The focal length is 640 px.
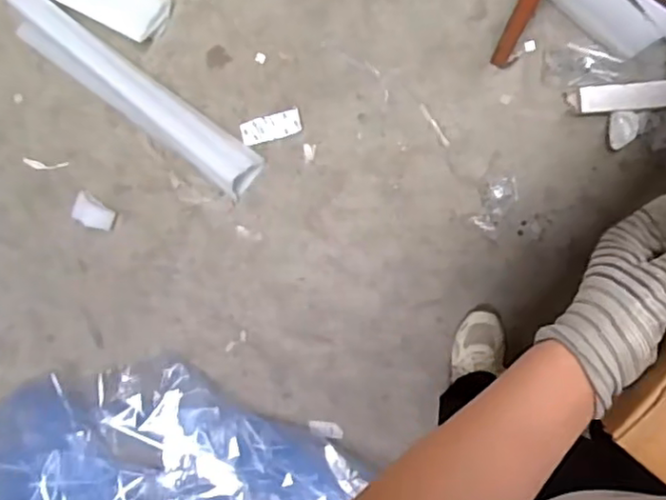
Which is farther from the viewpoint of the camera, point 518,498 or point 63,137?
point 63,137

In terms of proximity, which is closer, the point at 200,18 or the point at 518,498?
the point at 518,498

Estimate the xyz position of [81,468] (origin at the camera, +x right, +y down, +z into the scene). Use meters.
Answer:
(-0.523, 0.454, 1.389)

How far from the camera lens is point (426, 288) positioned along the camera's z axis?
1.291 metres

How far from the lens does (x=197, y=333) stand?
53.40 inches

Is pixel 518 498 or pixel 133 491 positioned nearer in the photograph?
pixel 518 498

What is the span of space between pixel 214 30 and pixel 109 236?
19.38 inches

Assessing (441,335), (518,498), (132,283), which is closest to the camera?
(518,498)

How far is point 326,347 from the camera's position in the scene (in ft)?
4.367

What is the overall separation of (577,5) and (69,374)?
1.253 meters

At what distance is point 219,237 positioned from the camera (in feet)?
4.383

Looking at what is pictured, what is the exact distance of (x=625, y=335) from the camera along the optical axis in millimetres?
347

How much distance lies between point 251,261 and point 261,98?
0.335 metres

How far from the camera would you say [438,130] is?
48.77 inches

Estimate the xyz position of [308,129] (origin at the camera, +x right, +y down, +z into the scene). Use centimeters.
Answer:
(-4.9, -24.7, 131.3)

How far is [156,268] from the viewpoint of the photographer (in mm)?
1349

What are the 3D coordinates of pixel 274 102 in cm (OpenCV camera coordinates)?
(-11.8, -30.1, 131.3)

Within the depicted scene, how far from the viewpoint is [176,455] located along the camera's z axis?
131.8 centimetres

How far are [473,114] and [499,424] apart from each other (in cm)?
97.7

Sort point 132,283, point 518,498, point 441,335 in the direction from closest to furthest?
point 518,498, point 441,335, point 132,283

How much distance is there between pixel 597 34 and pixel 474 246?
460 millimetres

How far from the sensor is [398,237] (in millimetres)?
1297

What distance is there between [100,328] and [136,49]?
1.968ft
